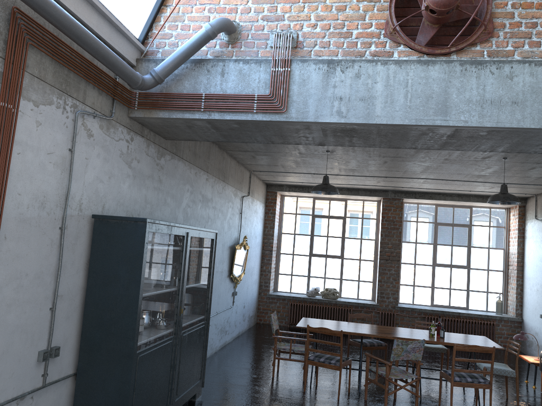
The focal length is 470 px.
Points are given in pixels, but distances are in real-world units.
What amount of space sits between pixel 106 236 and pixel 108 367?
1.22m

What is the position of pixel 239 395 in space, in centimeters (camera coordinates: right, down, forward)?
(-44, 272, 661)

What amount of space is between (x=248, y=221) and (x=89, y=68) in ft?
23.7

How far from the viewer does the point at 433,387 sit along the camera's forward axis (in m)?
7.85

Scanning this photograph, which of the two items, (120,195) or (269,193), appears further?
(269,193)

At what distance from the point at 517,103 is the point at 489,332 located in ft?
29.8

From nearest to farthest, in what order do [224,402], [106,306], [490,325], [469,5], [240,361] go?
[106,306]
[469,5]
[224,402]
[240,361]
[490,325]

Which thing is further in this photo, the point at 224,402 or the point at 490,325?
the point at 490,325

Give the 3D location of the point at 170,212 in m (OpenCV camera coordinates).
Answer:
(-1.40, 0.14, 6.54)

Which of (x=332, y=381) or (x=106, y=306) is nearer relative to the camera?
(x=106, y=306)

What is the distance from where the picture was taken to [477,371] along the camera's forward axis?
21.3 feet

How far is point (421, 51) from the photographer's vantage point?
4.74 meters

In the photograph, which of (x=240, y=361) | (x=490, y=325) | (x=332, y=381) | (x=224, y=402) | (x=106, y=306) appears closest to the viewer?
(x=106, y=306)

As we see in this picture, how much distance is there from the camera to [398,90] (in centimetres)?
469

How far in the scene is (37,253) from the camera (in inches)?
151

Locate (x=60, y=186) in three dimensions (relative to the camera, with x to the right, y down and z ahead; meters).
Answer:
(-1.83, -0.14, 4.08)

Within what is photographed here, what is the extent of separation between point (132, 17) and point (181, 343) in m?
3.74

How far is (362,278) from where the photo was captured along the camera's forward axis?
44.0ft

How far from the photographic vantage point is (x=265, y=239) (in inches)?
521

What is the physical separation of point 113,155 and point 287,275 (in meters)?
9.48

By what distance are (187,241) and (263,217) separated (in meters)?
7.64

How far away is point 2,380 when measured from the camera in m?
3.54

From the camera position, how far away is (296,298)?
12.8 meters
